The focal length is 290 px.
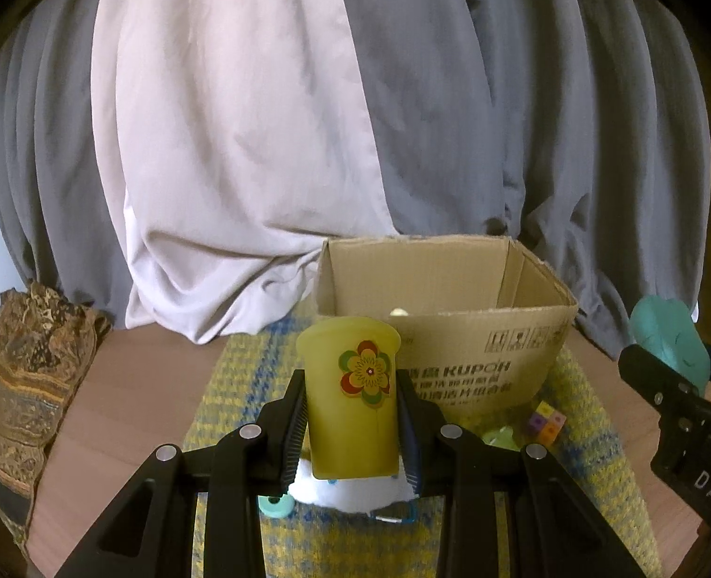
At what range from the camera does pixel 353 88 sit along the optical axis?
362mm

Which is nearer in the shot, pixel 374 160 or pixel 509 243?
pixel 509 243

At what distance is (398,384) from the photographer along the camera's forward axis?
10.1 cm

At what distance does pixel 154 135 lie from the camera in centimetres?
25.1

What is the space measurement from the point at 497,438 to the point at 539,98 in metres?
0.51

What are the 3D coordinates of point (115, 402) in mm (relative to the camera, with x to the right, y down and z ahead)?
(-365, 167, 303)

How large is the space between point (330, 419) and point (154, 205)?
34.8 cm

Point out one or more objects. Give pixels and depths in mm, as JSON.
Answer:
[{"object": "plaid cloth", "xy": [354, 550], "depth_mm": 170}, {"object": "yellow cup", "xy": [351, 404], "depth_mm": 89}]

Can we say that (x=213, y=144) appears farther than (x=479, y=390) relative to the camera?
Yes

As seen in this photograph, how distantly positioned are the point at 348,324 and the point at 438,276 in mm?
268

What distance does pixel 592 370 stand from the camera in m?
0.31

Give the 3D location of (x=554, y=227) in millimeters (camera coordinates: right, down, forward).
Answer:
(289, -94, 344)

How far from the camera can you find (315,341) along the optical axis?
10.4 centimetres

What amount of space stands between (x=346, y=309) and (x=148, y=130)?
0.35m

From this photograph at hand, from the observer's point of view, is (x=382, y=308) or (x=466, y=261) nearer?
(x=466, y=261)

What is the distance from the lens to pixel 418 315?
0.20 meters

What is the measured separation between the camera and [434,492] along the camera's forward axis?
0.197 feet

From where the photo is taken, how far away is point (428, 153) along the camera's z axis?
37.3 centimetres
